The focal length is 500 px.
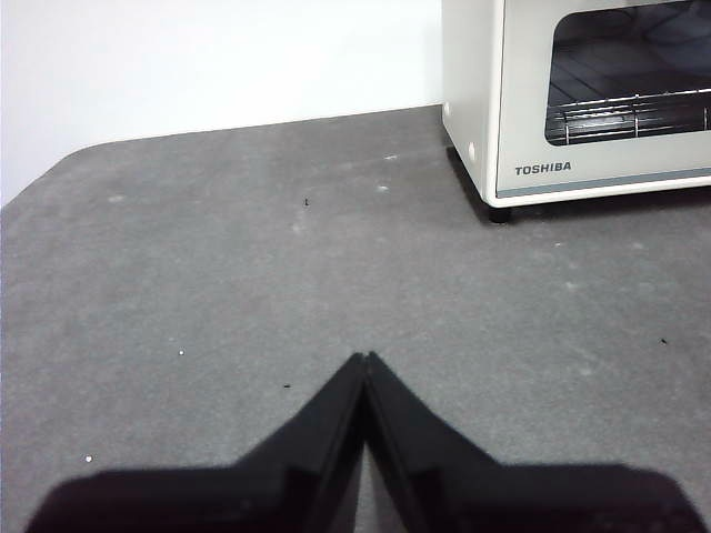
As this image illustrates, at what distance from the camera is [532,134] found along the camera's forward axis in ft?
1.18

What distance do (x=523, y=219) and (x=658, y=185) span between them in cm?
9.9

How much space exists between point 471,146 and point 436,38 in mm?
305

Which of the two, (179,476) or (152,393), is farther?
(152,393)

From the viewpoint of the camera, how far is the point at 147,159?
634 mm

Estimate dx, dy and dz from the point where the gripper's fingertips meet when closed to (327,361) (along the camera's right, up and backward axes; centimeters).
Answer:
(-2.3, -2.7, -17.9)

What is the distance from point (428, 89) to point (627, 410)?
1.772 feet

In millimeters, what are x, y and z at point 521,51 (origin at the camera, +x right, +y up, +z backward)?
(102, 139, -327)

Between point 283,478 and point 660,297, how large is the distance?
0.33 metres

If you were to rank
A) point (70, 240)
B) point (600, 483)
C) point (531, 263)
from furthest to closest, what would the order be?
1. point (70, 240)
2. point (531, 263)
3. point (600, 483)

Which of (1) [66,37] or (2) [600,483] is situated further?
(1) [66,37]

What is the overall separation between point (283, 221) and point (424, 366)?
22.2 centimetres

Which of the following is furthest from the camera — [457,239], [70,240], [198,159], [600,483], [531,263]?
[198,159]

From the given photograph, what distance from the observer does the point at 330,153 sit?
0.59 m

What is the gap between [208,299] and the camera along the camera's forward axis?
36.8 cm

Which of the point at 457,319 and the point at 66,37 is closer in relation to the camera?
the point at 457,319

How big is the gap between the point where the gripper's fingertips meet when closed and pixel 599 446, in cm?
16.7

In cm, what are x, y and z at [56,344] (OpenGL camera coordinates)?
(-20.7, -5.2, -34.2)

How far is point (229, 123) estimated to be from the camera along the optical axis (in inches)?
27.57

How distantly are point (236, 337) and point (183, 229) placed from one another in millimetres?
177

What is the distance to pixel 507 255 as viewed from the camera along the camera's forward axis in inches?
14.86

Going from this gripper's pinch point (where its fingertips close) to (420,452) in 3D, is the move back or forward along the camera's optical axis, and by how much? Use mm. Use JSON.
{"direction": "back", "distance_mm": 42}

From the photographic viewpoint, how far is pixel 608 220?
406 mm

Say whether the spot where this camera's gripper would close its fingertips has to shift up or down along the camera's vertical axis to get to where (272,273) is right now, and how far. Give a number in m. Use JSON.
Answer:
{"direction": "up", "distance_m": 0.025}

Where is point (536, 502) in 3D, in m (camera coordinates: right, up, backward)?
(0.018, -0.024, -0.052)

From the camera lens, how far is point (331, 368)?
0.30 meters

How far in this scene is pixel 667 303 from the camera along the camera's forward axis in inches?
12.44
